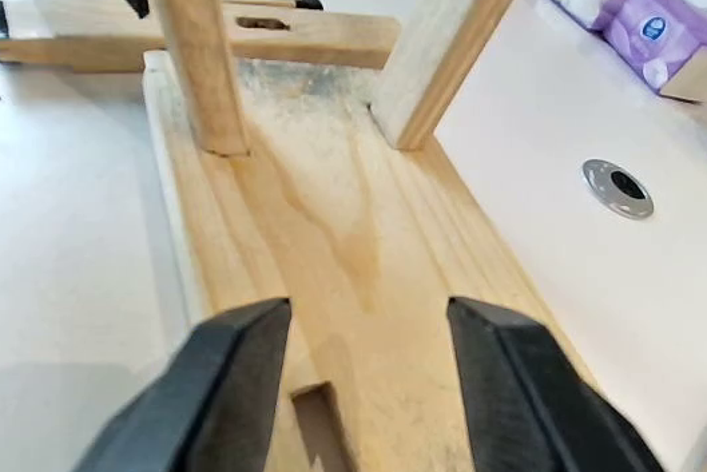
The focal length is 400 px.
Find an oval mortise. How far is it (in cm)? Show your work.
Position in the image: (332, 469)
Opposite edges: (307, 456), (346, 445)
Span in pixels = √((346 − 307)² + (456 − 445)²) = 41 px
Actual span ≈ 1.2 cm
Depth = focal length × actual span ÷ span in pixels = 400 × 1.2 ÷ 41 = 11.7 cm
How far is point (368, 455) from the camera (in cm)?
12.3
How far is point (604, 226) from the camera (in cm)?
26.0
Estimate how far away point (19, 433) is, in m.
0.115
